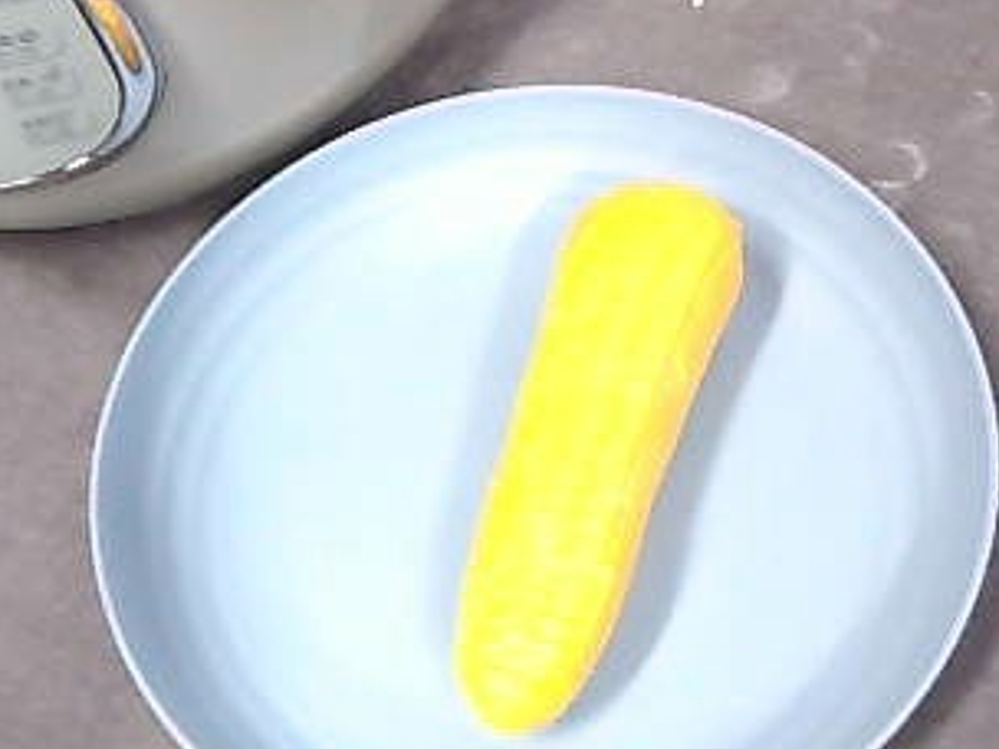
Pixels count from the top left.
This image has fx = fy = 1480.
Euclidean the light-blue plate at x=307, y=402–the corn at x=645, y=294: 8.8 cm
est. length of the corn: 13.0 cm
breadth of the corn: 3.5 cm
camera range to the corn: 32.7 cm
